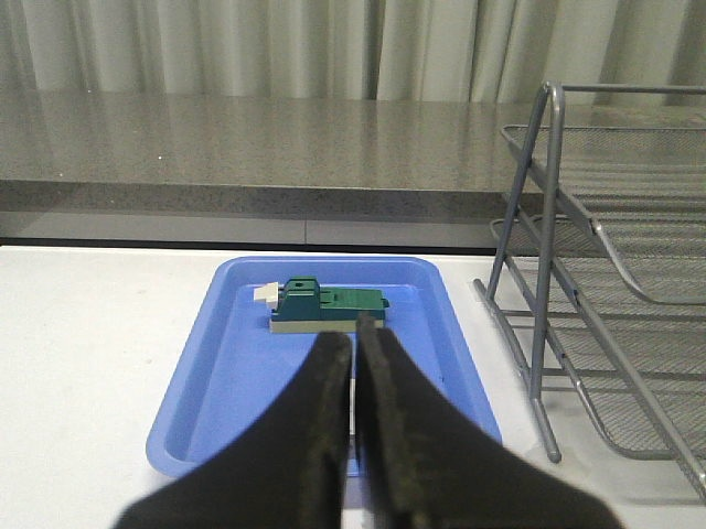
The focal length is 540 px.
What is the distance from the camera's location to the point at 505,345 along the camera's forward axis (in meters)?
0.559

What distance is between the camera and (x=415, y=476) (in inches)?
2.46

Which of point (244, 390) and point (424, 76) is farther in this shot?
point (424, 76)

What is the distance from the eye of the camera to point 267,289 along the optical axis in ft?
1.859

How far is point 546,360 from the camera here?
1.692 feet

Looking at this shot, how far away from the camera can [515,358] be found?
1.660ft

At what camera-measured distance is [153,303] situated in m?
0.616

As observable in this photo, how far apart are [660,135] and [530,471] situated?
66.6 centimetres

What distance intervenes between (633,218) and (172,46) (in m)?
1.031

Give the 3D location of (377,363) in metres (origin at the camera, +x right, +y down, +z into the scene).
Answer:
(0.004, 0.022, 0.099)

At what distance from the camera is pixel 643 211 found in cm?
49.1

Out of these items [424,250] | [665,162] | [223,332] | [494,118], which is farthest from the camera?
[494,118]

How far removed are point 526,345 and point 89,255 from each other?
1.827ft

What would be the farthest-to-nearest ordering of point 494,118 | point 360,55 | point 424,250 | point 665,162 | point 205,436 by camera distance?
1. point 360,55
2. point 494,118
3. point 424,250
4. point 665,162
5. point 205,436

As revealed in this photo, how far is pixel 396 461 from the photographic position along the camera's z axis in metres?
0.067

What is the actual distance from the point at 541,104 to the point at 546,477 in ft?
1.421

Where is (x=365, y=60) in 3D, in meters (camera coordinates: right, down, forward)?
(0.026, -0.399, 1.200)

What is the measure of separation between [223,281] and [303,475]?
561mm

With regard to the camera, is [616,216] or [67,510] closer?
[67,510]

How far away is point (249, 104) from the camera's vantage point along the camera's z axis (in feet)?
3.809

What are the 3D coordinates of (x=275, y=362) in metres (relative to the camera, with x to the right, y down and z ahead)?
(-0.076, 0.117, 0.521)

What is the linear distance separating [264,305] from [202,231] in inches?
7.28

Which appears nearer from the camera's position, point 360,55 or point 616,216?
point 616,216
